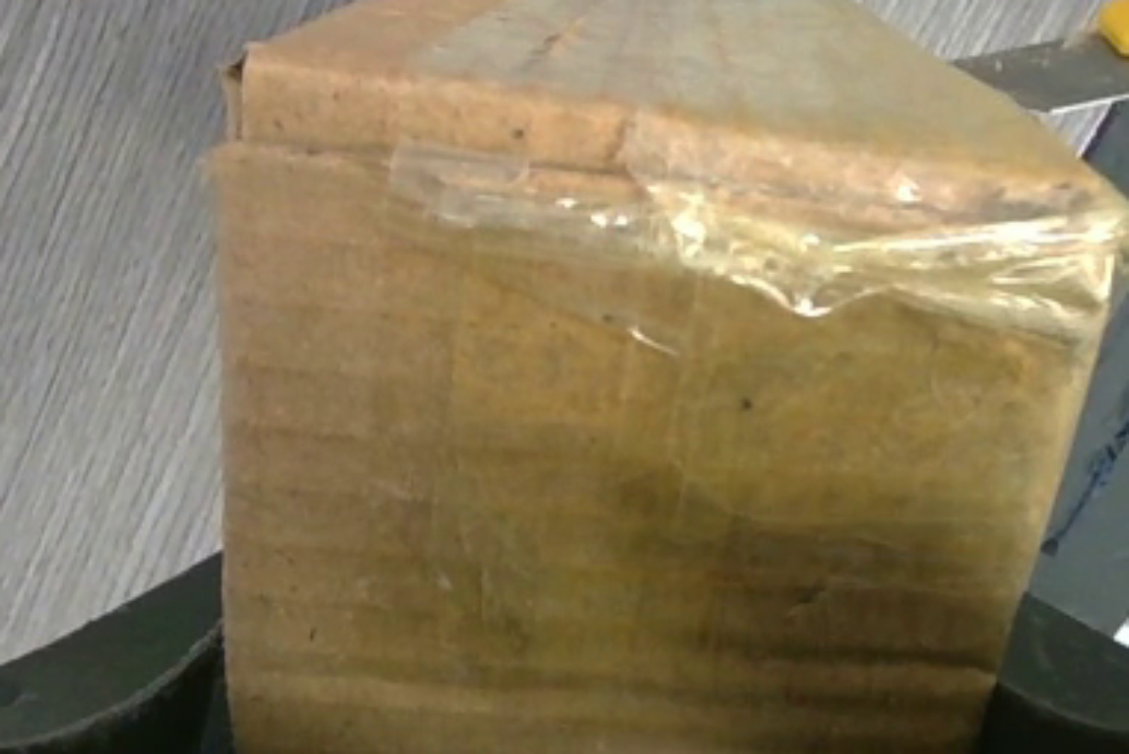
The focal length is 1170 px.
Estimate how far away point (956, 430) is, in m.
0.071
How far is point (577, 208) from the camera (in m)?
0.065
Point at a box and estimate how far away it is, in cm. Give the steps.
Position in the image: (663, 314)
Opposite edges: (228, 489), (1055, 484)
Size in the image = √((1055 - 228)² + (489 - 484)²) = 827 px
Actual size ≈ 5.1 cm
Depth = focal length × actual size / size in the image = 1170 × 5.1 / 827 = 7.2 cm
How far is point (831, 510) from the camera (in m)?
0.072
